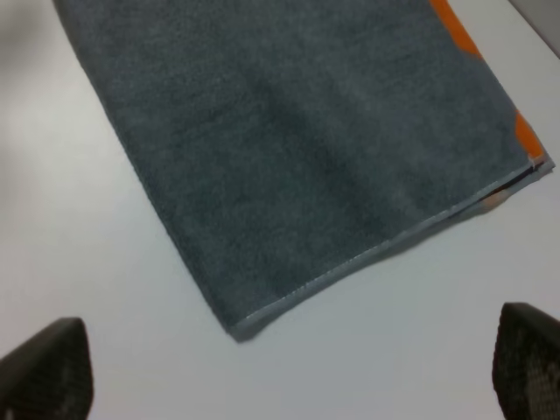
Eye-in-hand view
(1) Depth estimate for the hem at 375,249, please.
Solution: Along the camera's viewing axis, the hem at 375,249 is 40.9 cm out.
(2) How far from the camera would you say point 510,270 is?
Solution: In camera coordinates, point 510,270 has a depth of 44.3 cm.
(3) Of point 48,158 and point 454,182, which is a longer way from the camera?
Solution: Ranking point 48,158 and point 454,182 by depth, the farther comes out as point 454,182.
